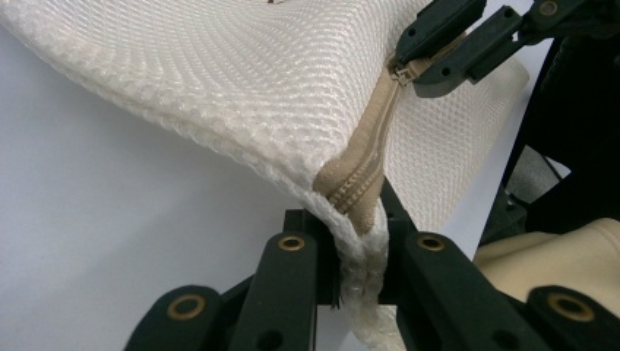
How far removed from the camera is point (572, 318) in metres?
0.050

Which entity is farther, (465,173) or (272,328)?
(465,173)

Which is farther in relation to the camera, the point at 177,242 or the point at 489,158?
the point at 489,158

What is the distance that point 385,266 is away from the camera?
0.075 meters

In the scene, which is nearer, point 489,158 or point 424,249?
point 424,249

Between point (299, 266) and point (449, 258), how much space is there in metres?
0.029

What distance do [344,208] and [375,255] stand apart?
0.013 metres

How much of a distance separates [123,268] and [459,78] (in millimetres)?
135

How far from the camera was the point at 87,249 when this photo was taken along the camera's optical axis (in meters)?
0.102

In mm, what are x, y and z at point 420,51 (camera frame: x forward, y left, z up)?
(116, -40, 45)

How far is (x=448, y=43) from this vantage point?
121 mm

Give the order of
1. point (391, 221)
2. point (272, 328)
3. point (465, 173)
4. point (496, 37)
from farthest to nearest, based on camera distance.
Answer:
point (465, 173), point (496, 37), point (391, 221), point (272, 328)

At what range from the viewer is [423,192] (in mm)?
157

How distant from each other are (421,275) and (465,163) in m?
0.139

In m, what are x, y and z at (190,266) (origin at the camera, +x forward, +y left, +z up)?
(0.112, 0.042, -0.032)

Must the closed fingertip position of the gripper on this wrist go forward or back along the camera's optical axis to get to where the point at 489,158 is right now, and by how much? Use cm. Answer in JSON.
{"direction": "forward", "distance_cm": 8.1}

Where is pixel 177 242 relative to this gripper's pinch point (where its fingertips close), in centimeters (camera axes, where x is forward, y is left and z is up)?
(0.1, 5.7, -1.6)

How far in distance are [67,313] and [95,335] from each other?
0.010m

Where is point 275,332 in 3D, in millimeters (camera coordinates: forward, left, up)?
(47, 5, -23)

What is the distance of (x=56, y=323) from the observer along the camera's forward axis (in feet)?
0.298

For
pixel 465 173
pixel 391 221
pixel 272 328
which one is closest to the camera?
pixel 272 328

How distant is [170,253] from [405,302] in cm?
8.2

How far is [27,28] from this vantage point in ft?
0.310

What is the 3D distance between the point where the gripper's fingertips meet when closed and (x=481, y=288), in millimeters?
65

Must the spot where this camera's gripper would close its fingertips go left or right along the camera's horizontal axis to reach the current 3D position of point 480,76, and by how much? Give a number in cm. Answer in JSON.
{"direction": "right", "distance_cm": 5.2}

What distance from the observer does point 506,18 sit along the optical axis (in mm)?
109

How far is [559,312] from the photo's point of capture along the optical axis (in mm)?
51
